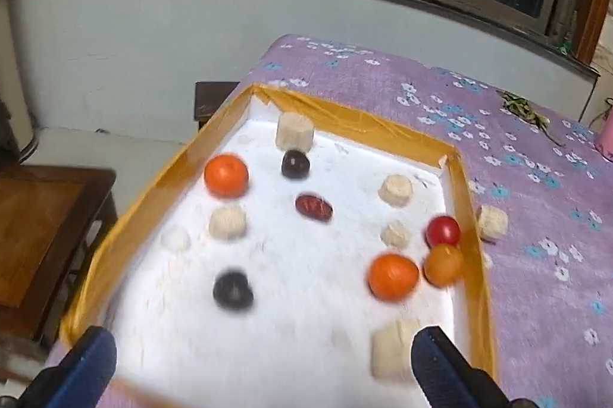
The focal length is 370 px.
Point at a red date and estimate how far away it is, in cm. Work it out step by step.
Position in the image: (314, 207)
Endpoints: (296, 198), (331, 216)
Span in the image = sqrt((331 - 296)^2 + (216 - 198)^2) = 39 px
Actual span: about 3.1 cm
Distance from the camera = focal length * actual span / span in the image = 370 * 3.1 / 39 = 29.4 cm
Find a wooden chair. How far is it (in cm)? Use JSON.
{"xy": [12, 231], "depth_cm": 59.7}
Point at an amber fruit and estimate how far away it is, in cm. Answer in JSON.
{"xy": [444, 264], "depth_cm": 23.8}
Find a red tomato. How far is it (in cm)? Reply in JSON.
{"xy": [442, 231], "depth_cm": 26.4}
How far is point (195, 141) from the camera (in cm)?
27.4
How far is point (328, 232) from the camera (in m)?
0.277
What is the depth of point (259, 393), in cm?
18.2
